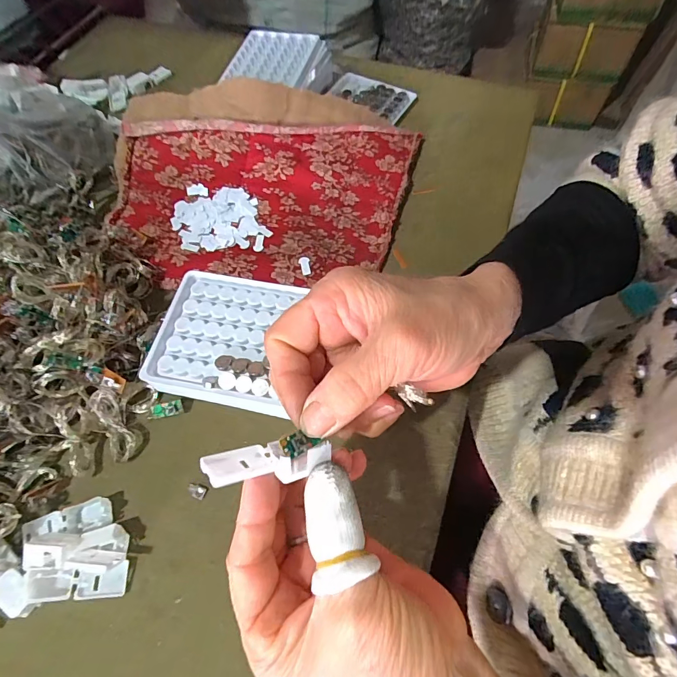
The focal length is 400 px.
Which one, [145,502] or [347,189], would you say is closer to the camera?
[145,502]

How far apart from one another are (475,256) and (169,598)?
355mm

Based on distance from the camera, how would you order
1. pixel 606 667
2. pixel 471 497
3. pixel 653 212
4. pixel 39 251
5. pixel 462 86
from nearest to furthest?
pixel 606 667, pixel 653 212, pixel 39 251, pixel 471 497, pixel 462 86

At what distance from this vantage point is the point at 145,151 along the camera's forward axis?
0.378 metres

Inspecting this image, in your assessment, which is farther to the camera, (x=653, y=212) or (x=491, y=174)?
(x=491, y=174)

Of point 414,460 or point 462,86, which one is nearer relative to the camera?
point 414,460

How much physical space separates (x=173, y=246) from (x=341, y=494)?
0.289 metres

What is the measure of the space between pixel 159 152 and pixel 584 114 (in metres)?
1.764

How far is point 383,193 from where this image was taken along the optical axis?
1.237 feet

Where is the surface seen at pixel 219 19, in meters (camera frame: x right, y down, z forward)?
(-0.431, -1.157, 1.442)

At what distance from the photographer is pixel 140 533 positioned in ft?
0.851

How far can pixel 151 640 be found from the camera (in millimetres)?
232

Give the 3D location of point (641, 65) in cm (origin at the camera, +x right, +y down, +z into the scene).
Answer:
(110.5, -99.4, 144.6)

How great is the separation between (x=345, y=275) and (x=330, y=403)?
5.9 cm

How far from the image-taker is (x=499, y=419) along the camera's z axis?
0.353 meters

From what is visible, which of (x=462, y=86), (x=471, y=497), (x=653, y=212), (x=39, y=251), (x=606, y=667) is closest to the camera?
(x=606, y=667)

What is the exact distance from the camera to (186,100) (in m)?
0.383

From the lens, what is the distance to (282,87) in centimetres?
36.9

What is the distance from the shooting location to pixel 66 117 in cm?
38.9

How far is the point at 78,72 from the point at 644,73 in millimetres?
1886

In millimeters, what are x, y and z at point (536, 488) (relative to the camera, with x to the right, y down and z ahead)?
(139, 105, 279)

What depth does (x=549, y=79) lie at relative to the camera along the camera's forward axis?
1444 millimetres

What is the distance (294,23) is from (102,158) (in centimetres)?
130.7
